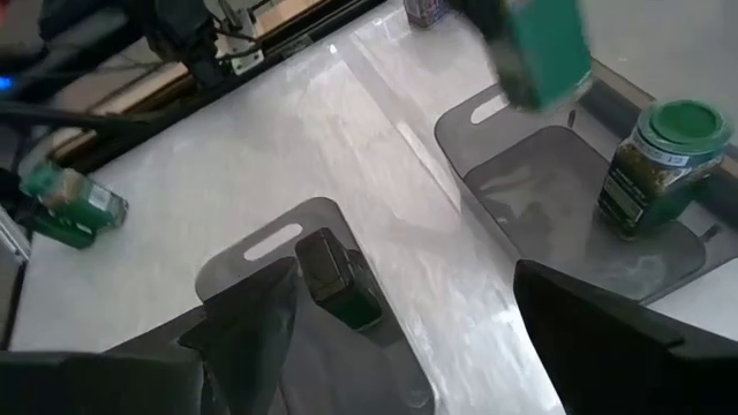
| nearest to cam (point (193, 82)|point (81, 95)) | point (193, 82) |
| farther-by point (110, 295) vs point (371, 253) (millimetres) | 87 |
| point (693, 24) depth estimate (millimetres) | 381 |
| point (652, 214) observed depth (millimetres) | 257 |
| viewer distance to point (441, 281) (millimetres) | 330 |
| point (652, 214)–point (441, 281) distance (millimetres) | 165 |
